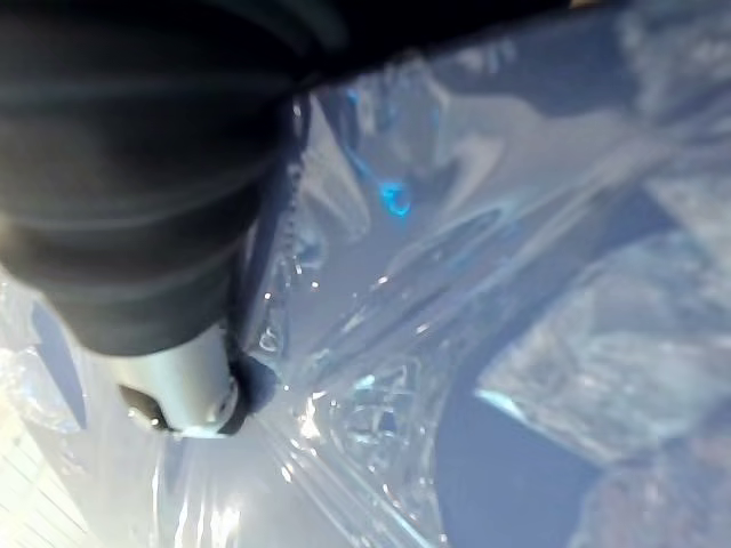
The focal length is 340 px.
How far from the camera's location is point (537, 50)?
7.7 centimetres

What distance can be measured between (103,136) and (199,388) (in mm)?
92

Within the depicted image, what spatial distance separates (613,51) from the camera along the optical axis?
68mm

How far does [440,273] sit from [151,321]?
0.281 feet

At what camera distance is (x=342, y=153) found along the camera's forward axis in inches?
4.13

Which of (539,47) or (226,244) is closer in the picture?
(539,47)

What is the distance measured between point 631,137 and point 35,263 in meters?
0.157

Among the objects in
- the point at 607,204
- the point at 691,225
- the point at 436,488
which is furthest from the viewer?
the point at 436,488

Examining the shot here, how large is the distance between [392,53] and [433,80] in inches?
0.70

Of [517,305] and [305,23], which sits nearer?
[305,23]

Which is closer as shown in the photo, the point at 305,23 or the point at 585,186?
the point at 305,23

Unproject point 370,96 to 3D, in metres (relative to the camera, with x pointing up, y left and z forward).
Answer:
(0.057, -0.004, 0.102)

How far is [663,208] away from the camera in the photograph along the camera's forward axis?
0.265 ft

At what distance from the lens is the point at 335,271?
0.380 ft

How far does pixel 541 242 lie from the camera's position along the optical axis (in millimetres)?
103

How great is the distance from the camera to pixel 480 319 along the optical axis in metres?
0.099

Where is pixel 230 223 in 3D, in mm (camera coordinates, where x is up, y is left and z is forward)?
(18, 34, 95)

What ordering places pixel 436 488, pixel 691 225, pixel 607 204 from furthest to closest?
pixel 436 488 → pixel 607 204 → pixel 691 225

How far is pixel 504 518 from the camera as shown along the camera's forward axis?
11.6 centimetres

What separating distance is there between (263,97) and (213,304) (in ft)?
0.205

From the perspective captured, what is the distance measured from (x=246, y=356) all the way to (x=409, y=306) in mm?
77

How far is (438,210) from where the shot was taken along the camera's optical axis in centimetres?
10.7

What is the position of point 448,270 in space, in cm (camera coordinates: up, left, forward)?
(0.5, -2.7, 10.1)
